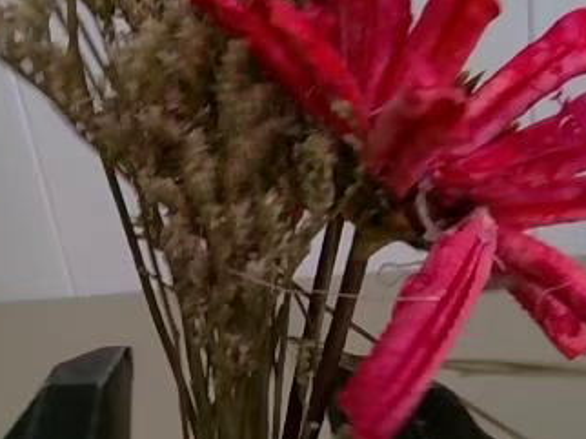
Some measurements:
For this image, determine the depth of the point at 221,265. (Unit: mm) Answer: Around 83 millimetres.
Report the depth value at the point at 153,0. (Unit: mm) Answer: Somewhere near 86 millimetres.
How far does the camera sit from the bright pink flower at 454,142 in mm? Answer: Maybe 82 millimetres.
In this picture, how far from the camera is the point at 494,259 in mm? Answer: Looks like 85 millimetres.
